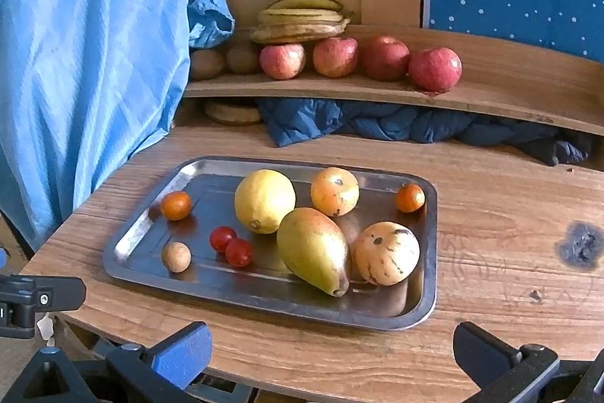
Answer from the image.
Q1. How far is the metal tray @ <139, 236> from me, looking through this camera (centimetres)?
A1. 34 cm

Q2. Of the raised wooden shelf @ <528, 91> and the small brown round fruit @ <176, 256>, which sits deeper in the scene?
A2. the raised wooden shelf

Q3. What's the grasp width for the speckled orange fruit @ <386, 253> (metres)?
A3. 0.05 m

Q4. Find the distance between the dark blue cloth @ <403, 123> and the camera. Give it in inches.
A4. 18 in

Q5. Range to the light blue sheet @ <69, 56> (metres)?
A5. 0.33 m

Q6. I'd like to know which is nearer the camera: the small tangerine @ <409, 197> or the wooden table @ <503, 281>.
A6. the wooden table

